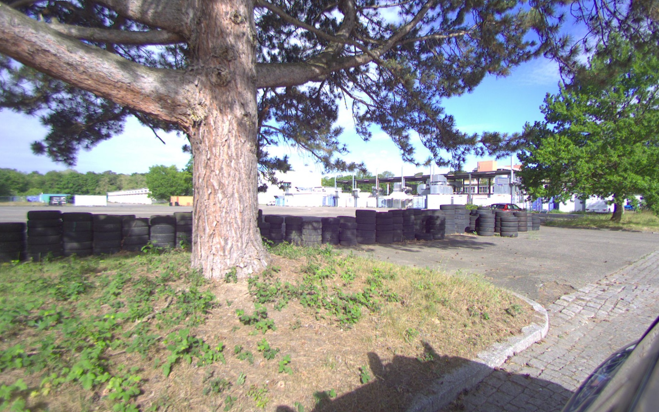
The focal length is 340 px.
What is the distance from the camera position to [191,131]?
458cm

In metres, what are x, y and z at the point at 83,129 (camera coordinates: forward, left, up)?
(8.34, 6.00, 1.79)

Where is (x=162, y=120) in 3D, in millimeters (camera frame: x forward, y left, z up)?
(4524, 2203, 1087)

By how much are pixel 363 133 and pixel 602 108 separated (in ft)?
57.7

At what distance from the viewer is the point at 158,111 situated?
446 cm

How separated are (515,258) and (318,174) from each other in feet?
18.0

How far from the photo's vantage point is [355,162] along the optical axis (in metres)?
8.80

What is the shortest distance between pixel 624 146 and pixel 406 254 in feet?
60.6

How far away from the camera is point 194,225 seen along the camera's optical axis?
4539mm

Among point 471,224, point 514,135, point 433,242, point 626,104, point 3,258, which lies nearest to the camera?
point 3,258

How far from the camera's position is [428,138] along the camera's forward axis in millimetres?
8322

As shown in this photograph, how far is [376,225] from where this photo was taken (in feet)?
41.0

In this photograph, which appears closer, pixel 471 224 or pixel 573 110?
pixel 471 224

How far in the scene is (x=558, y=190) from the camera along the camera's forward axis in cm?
2179

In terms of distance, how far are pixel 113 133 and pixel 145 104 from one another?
5519 millimetres

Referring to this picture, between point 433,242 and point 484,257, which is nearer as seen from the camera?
point 484,257

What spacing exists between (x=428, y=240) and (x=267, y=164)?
6425 mm

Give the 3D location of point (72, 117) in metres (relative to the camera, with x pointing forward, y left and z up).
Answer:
(8.50, 6.41, 2.11)

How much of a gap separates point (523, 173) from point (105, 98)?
24.4 metres

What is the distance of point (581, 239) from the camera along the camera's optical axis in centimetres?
1318

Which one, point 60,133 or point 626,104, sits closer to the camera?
point 60,133

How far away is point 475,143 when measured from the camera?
9.23m

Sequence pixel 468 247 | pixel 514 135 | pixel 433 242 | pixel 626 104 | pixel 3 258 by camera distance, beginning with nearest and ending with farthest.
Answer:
pixel 3 258
pixel 514 135
pixel 468 247
pixel 433 242
pixel 626 104
